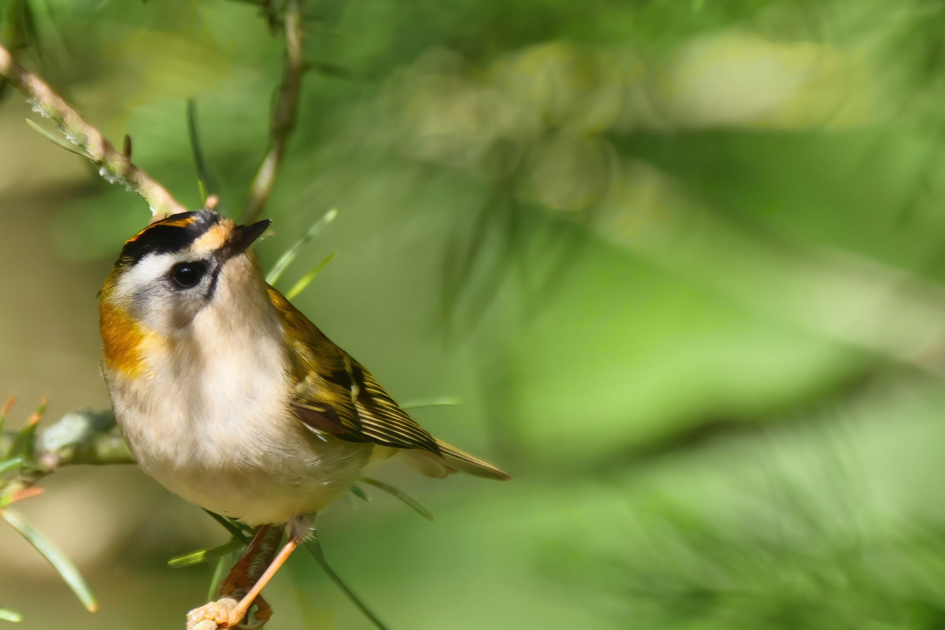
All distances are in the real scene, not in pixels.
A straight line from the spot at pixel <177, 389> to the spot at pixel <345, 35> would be 0.109 m long.
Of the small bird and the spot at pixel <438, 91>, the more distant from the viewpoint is the spot at pixel <438, 91>.
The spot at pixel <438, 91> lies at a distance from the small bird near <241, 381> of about 0.108 m.
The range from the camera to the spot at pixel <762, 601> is 0.218 m.
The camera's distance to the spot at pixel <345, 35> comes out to 0.263 m.
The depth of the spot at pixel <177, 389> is 0.185 m.
